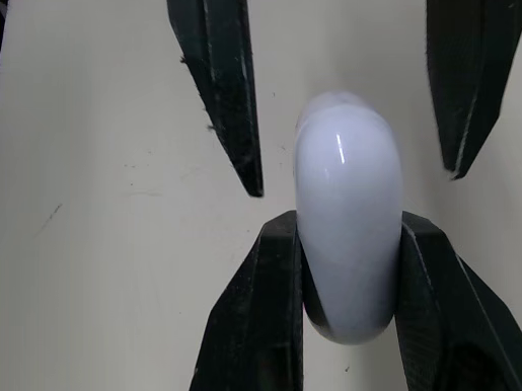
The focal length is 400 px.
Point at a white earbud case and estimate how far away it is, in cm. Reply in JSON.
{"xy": [348, 191], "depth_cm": 6.8}
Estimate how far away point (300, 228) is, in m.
0.07
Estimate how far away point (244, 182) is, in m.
0.08
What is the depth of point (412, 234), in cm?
7.4
